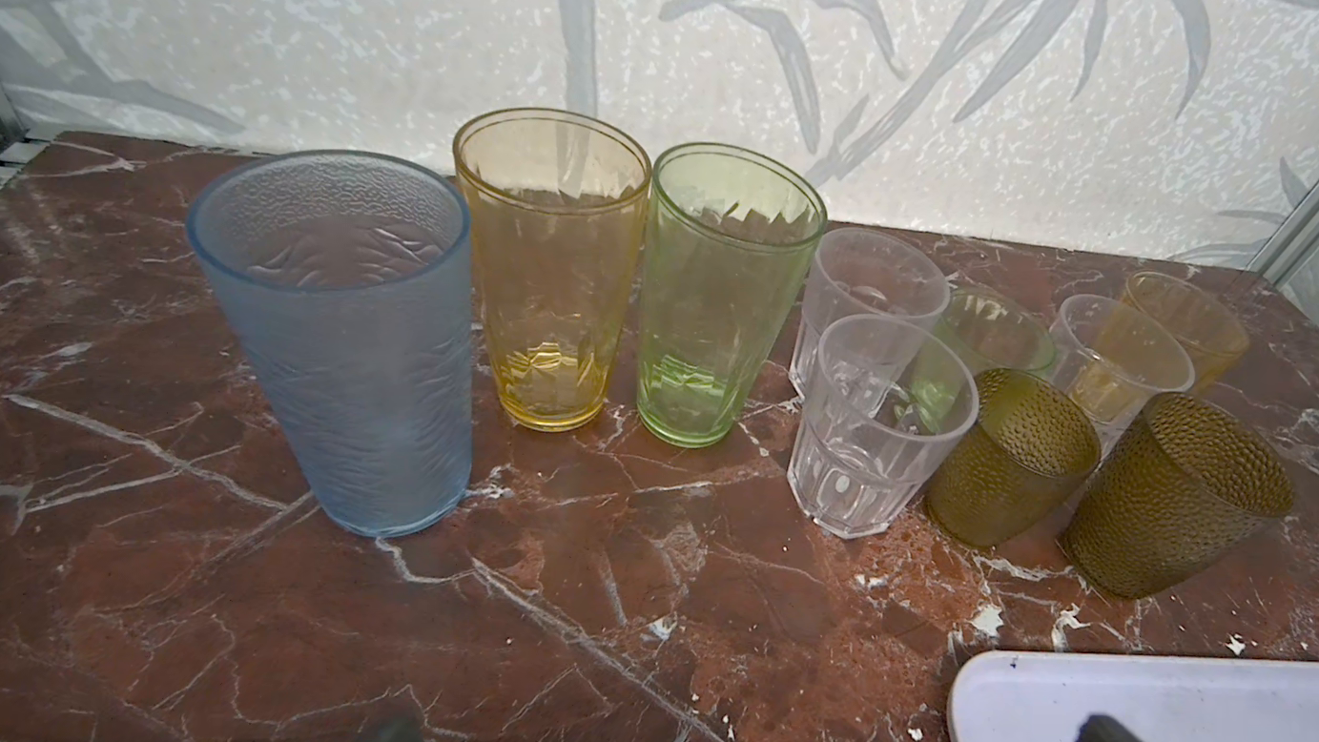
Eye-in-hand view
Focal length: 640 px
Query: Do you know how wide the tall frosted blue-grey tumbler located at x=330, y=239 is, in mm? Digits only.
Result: 79
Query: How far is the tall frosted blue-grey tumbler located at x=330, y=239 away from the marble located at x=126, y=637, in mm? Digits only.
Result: 162
